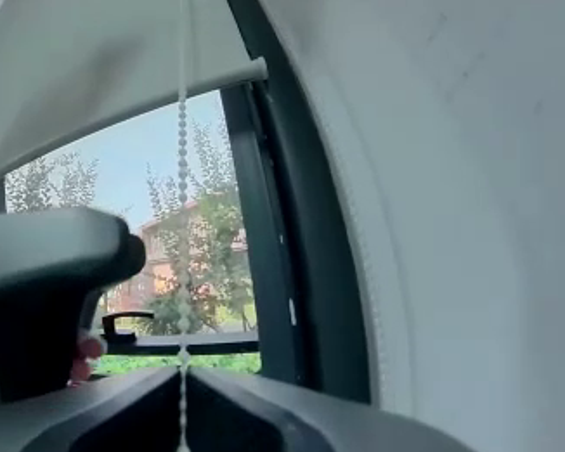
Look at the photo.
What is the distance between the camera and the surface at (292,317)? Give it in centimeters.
Relative to the camera, the surface at (292,317) sits at a depth of 23.4 centimeters.
